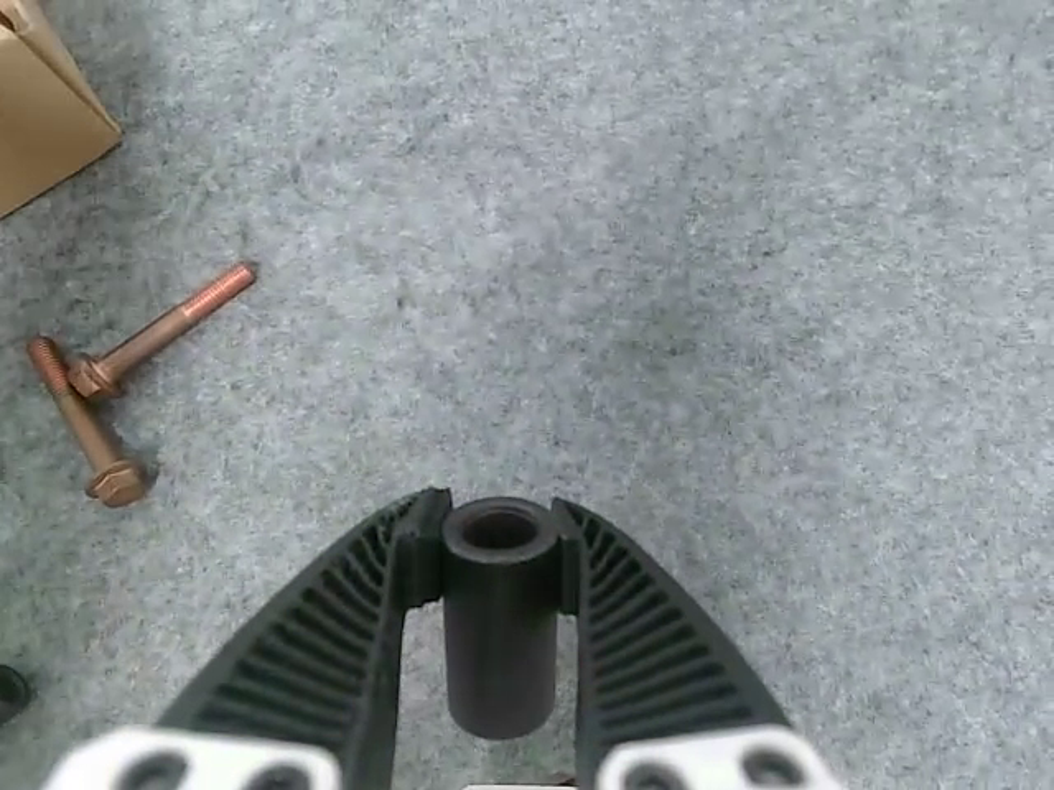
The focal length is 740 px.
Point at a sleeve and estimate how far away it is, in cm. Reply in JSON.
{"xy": [499, 644], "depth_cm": 12.5}
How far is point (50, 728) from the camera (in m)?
0.257
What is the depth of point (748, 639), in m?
0.263
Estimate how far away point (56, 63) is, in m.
0.259
